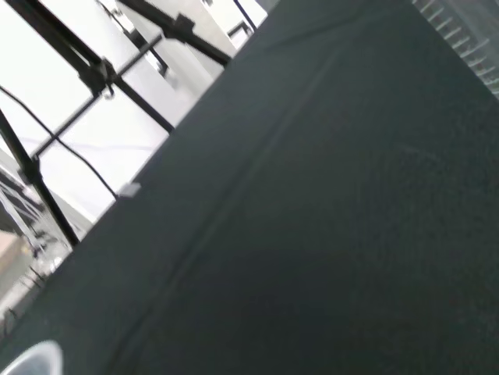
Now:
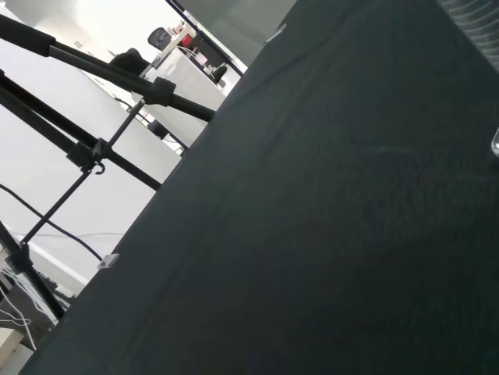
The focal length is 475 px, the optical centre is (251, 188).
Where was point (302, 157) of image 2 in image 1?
[335, 137]
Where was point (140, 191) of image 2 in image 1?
[120, 106]
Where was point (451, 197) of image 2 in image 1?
[466, 207]
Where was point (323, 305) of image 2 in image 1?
[358, 269]
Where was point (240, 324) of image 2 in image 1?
[283, 272]
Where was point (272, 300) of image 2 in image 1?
[312, 257]
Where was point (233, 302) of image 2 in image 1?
[275, 253]
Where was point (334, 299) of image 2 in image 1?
[368, 267]
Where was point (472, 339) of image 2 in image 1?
[472, 311]
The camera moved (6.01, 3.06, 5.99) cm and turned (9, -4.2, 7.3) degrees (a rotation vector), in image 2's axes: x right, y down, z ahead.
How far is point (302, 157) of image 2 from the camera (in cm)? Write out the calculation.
Match in image 1: (335, 137)
Lens distortion: small
Without the rotation = (335, 137) rotated by (-9, 4.2, -7.3) degrees = (368, 199)
Shift in x = 368 - 302 = 66 px
Pixels from centre = 368 - 251 = 117 px
Depth = (focal length * move right - pixels from centre * move ahead) / shift = (475 * 6.01 - 117 * 5.99) / 66 = (2854.75 - 700.83) / 66 = 2153.92 / 66 = 32.6 cm
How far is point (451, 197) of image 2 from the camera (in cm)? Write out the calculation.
Match in image 1: (466, 207)
Lens distortion: small
Without the rotation = (466, 207) rotated by (-9, 4.2, -7.3) degrees = (519, 253)
Shift in x = 519 - 451 = 68 px
Pixels from centre = 519 - 251 = 268 px
Depth = (focal length * move right - pixels from centre * move ahead) / shift = (475 * 6.01 - 268 * 5.99) / 68 = (2854.75 - 1605.32) / 68 = 1249.43 / 68 = 18.4 cm
